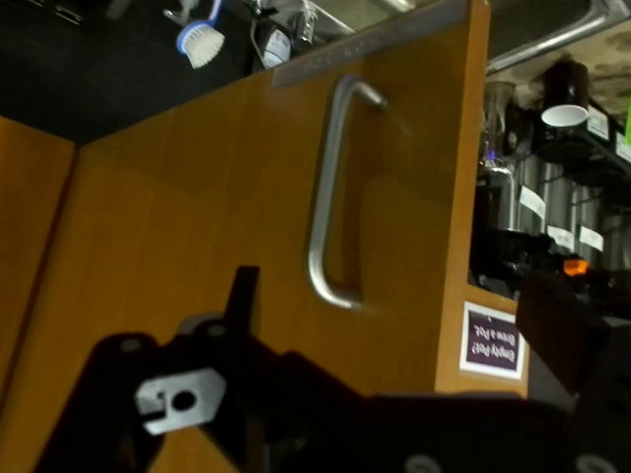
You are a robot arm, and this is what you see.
Determine the distance from the spot at pixel 538,47 to the spot at pixel 36,59. Measure in inches. Number only. 34.8
Work out how far the spot at pixel 627,163 is from the spot at pixel 620,32. Measure in inches. Number only. 14.7
Taking depth into account, what's the distance between the spot at pixel 25,234 and the spot at pixel 16,94 (inches)? Number only. 15.8
Compute the depth of the spot at pixel 620,32 in camera coordinates. Measure in inches. Number only. 33.5
What's the distance to the spot at pixel 36,59 from the camera position (inches)? Number only. 30.2
How far is the spot at pixel 538,47 from me, looking through this camera (inches)? Number only. 36.1
Give me the range from the camera to the spot at pixel 25,234. Measure in inches. Number only. 18.3
Give the depth of the spot at pixel 507,161 relative to the camera. Measure in inches. Number only. 40.2
